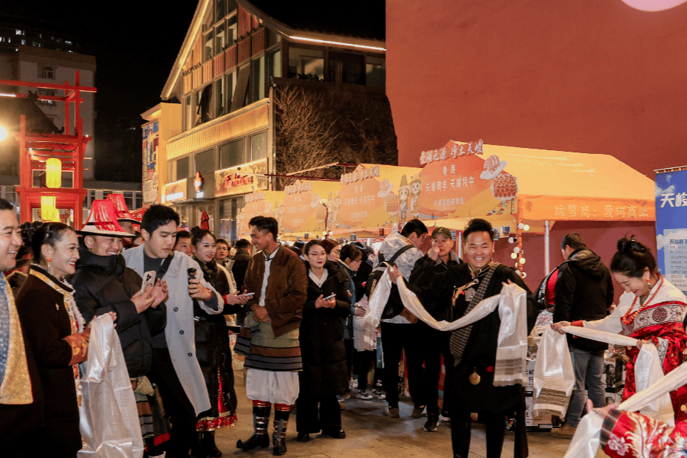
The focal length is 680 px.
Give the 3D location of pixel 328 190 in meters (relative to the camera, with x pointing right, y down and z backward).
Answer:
(-0.26, -0.66, -11.80)

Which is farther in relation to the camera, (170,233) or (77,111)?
(77,111)

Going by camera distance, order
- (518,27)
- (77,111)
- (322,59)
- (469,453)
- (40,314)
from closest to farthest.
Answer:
(40,314) < (469,453) < (518,27) < (77,111) < (322,59)

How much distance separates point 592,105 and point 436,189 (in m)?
3.21

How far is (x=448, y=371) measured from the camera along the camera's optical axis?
18.1 ft

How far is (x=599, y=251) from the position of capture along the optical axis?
376 inches

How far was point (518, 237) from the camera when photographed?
7.37 m

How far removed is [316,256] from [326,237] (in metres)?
3.70

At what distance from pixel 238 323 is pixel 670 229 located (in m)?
4.73

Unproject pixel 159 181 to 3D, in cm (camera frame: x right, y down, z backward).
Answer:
(-907, -231, -3386)

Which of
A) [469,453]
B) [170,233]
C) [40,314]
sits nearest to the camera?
[40,314]

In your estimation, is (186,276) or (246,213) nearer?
(186,276)

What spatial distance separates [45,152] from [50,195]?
1.45 metres

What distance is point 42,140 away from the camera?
14212 mm

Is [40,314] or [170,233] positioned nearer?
[40,314]

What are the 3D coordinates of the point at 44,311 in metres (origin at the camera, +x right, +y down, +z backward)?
(-1.41, 0.39, -3.22)

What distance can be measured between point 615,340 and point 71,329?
3.06 meters

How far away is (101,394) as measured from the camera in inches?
142

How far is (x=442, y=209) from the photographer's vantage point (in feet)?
26.4

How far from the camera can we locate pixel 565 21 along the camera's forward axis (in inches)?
407

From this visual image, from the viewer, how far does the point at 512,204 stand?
7094mm

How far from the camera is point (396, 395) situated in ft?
25.1

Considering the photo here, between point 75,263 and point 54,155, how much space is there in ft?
42.5
